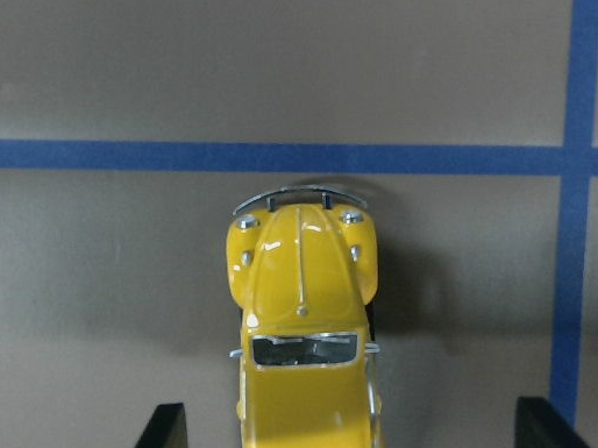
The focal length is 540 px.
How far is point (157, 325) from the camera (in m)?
0.194
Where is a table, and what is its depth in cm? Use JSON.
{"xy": [69, 291], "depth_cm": 19.3}
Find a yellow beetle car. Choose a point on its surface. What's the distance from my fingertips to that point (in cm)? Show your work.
Where the fingertips would meet: pixel (346, 416), depth ≈ 16.0 cm
Yellow beetle car: pixel (308, 372), depth ≈ 15.6 cm
Ahead = object depth − fingertip depth = 15.6 − 16.0 = -0.4 cm
Right of the fingertips ≈ -1.1 cm
Down from the fingertips ≈ -1.4 cm
Straight-line distance = √(ahead² + right² + down²) = √((-0.4)² + (-1.1)² + (-1.4)²) = 1.8 cm
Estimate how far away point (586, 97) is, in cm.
18.2
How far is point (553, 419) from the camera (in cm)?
13.1
